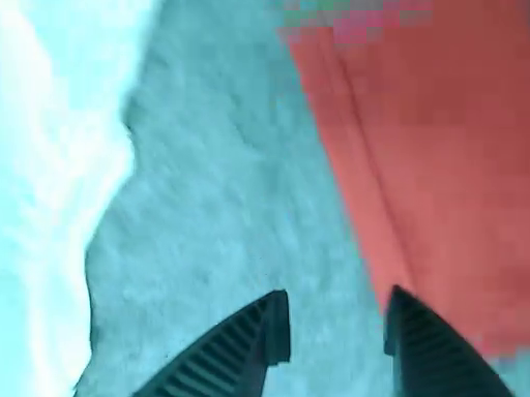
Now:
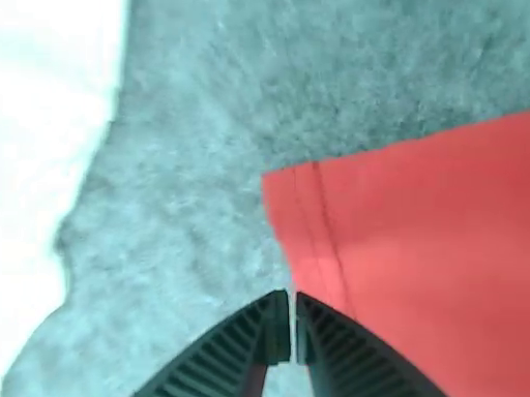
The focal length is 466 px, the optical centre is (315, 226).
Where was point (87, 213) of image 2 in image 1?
[150, 93]
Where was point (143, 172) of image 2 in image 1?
[192, 51]
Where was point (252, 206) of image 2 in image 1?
[281, 72]
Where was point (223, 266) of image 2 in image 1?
[261, 128]
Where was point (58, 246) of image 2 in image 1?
[129, 124]
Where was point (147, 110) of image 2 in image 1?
out of view
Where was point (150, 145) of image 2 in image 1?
[196, 27]
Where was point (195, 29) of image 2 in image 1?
out of view
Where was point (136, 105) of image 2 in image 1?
out of view
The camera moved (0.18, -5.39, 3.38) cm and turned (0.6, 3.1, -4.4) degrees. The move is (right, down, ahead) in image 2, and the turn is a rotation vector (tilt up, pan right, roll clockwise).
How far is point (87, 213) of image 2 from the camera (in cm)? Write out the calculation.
In image 1: (150, 93)
Lens distortion: small
Without the rotation = (150, 93) rotated by (-0.6, -3.1, 4.4) degrees = (132, 82)
Disparity in y = 82 - 213 = -131 px
Pixels from centre = 82 - 226 = -144 px
Depth = (focal length × move down - pixels from centre × move ahead) / disparity = (466 × (-5.39) - (-144) × 3.38) / (-131) = (-2511.74 - (-486.72)) / (-131) = -2025.02 / (-131) = 15.5 cm
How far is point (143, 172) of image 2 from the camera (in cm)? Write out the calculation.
In image 1: (192, 51)
Lens distortion: small
Without the rotation = (192, 51) rotated by (-0.6, -3.1, 4.4) degrees = (179, 44)
Disparity in y = 44 - 172 = -128 px
Pixels from centre = 44 - 226 = -182 px
Depth = (focal length × move down - pixels from centre × move ahead) / disparity = (466 × (-5.39) - (-182) × 3.38) / (-128) = (-2511.74 - (-615.16)) / (-128) = -1896.58 / (-128) = 14.8 cm
